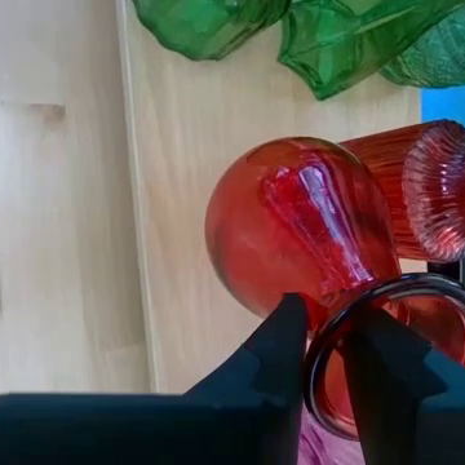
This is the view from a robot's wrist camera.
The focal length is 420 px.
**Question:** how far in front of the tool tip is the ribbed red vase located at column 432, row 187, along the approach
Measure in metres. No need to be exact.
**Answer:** 0.06 m

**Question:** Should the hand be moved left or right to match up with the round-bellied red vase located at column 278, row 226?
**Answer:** Left

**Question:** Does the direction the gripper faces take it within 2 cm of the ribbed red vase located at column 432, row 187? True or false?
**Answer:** False

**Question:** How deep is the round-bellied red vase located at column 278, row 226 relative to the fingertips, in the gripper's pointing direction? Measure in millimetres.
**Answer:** 13 mm

